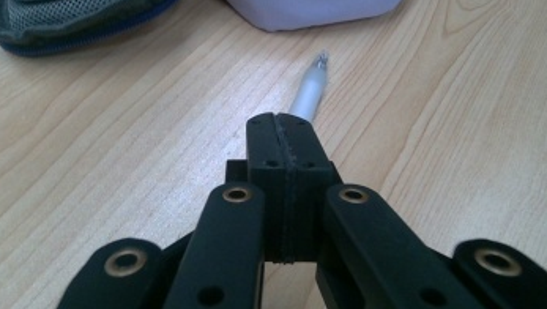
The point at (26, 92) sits 14.7 cm from the camera.
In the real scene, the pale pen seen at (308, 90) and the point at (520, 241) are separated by 11.1 cm, point to point.
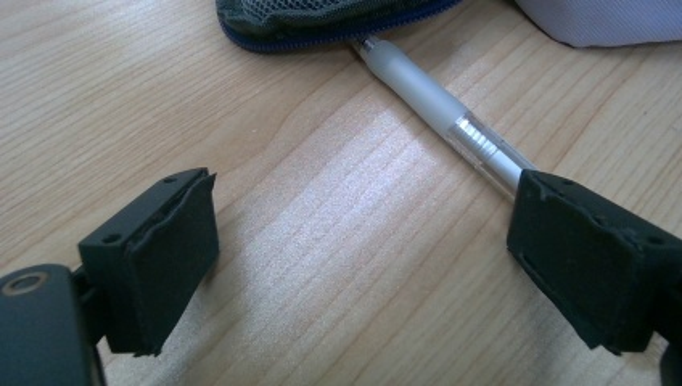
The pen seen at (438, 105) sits 10.9 cm from the camera.
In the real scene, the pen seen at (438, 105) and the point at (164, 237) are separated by 8.5 cm, point to point.
